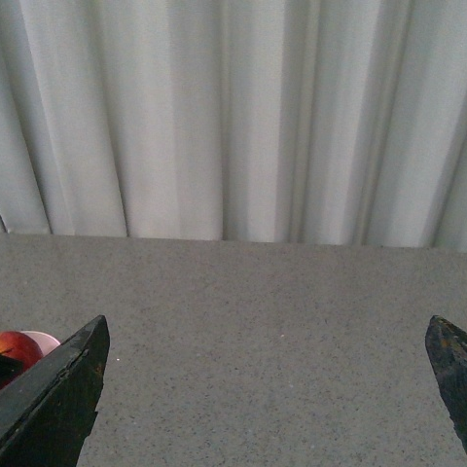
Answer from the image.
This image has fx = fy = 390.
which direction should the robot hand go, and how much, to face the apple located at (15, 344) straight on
left by 21.6 cm, down by 20.7 cm
